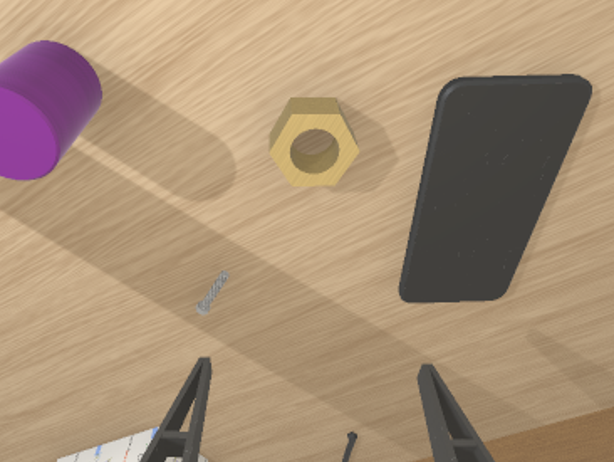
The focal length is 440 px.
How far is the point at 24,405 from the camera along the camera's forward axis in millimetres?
370

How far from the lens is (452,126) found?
0.23 meters

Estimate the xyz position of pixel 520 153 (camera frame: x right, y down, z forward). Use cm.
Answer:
(11.3, -4.0, 23.7)

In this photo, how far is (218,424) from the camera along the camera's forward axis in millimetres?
407

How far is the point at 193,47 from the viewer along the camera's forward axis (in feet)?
0.66

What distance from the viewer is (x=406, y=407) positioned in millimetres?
406

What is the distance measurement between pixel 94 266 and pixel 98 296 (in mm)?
29

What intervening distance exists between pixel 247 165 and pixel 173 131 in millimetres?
42

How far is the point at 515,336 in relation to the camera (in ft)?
1.14

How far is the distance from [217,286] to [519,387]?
0.956 ft

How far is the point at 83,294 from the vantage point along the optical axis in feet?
0.96

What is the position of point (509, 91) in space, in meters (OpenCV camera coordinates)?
(0.096, -0.066, 0.216)

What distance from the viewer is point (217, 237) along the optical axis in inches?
10.60

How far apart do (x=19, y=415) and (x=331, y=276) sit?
319 millimetres

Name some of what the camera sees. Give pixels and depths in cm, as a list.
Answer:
- nut (317, 163): 23.0 cm
- bolt (212, 293): 28.8 cm
- phone (487, 182): 24.7 cm
- cylinder (26, 110): 15.7 cm
